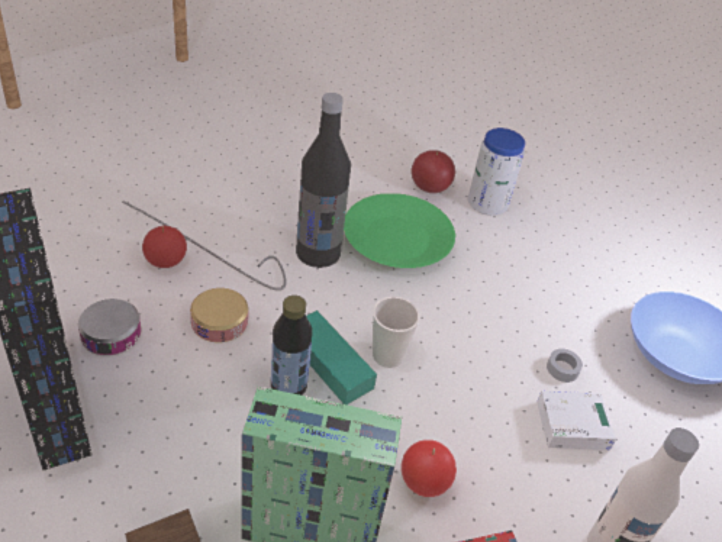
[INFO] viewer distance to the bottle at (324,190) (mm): 1140
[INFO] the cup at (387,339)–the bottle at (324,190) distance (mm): 246
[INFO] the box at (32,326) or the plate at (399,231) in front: box
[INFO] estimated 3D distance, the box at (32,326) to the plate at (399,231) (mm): 698
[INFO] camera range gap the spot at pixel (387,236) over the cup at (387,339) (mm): 252
